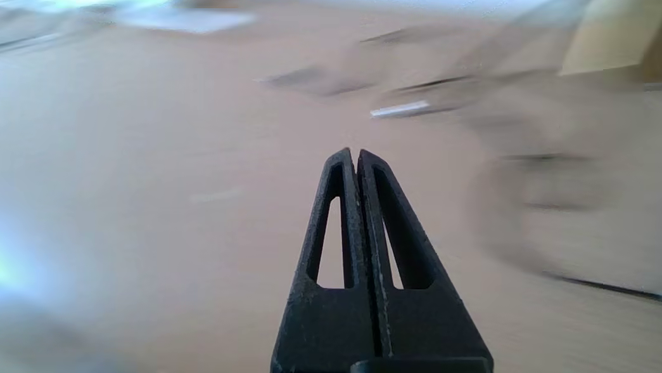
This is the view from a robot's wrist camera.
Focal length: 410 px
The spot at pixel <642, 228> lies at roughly 33.3 cm from the camera.
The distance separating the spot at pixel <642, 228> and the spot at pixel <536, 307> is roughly 11.4 cm.
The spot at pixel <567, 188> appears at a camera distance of 36.3 cm.
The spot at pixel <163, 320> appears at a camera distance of 35.4 cm.
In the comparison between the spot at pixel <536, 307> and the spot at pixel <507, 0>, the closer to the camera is the spot at pixel <536, 307>.
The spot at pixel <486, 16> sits 50.7 cm from the camera.
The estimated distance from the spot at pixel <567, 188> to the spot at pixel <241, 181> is 30.6 cm.
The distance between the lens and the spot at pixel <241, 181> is 42.2 cm.
